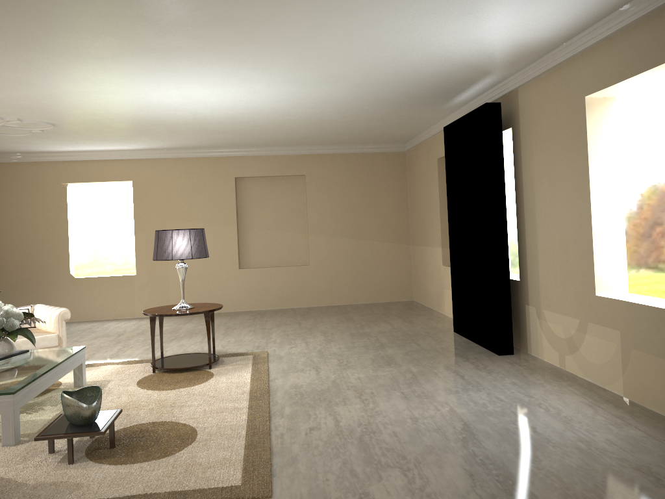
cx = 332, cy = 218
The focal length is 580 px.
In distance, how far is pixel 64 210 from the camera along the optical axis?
8065 millimetres

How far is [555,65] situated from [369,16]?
162 cm

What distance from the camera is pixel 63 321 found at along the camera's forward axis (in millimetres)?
5009

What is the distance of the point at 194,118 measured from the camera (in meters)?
6.10

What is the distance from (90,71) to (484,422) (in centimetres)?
359

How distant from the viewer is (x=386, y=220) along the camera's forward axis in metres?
8.61

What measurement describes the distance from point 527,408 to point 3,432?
3014 mm

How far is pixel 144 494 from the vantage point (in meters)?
2.51

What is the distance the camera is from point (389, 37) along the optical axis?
12.3 feet

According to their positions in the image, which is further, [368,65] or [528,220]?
[528,220]

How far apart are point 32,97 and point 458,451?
172 inches

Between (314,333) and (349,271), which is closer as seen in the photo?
(314,333)

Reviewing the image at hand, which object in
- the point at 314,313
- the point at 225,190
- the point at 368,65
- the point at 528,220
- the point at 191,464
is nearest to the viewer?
the point at 191,464

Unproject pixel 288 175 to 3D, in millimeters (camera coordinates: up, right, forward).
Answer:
(640, -654, 8451)

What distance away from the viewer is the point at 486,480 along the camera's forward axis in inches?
99.5

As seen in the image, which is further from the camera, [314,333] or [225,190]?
[225,190]

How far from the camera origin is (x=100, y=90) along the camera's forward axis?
4.78m

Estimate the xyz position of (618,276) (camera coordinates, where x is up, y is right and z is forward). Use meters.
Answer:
(-0.39, 1.93, 3.87)

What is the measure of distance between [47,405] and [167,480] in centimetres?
179

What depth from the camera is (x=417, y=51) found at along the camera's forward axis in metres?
4.09

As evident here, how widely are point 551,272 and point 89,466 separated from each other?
134 inches

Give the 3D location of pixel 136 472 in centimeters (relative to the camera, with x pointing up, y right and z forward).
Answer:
(-122, -94, 276)

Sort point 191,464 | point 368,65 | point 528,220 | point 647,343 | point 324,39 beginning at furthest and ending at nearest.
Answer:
point 528,220, point 368,65, point 324,39, point 647,343, point 191,464
